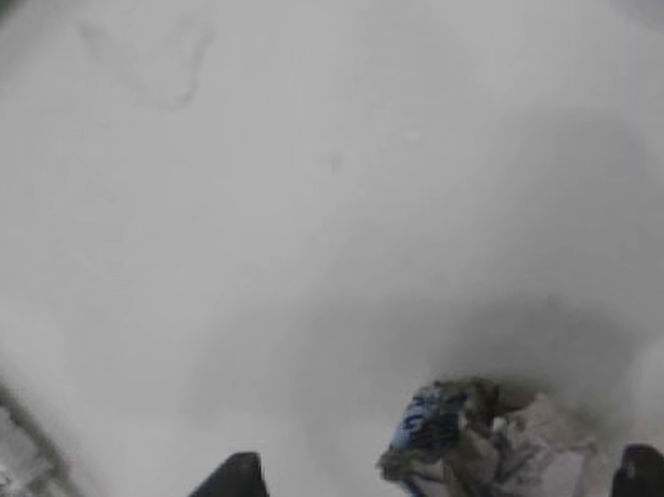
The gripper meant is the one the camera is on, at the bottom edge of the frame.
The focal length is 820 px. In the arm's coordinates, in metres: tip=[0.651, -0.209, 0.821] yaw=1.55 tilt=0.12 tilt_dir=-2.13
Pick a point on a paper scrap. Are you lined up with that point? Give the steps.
Paper scrap: pixel (494, 474)
Where the gripper would land: (438, 446)
Error right in the picture ≈ 0.009 m
Error up in the picture ≈ -0.004 m
Picture right, in the arm's axes = (cos(yaw), sin(yaw)) = (cos(1.55), sin(1.55)) = (0.021, 1.000)
Picture up, in the arm's axes = (-sin(yaw), cos(yaw)) = (-1.000, 0.021)
Move = error right × picture right + error up × picture up = 0.009 × (0.021, 1.000) + (-0.004) × (-1.000, 0.021) = (0.004, 0.009) m
Goal = tip + move = (0.651, -0.209) + (0.004, 0.009) = (0.655, -0.200) m
Distance to move = √(0.004² + 0.009²) = 0.010 m
Lined up (within 0.02 m)? 0.010 < 0.02, so yes
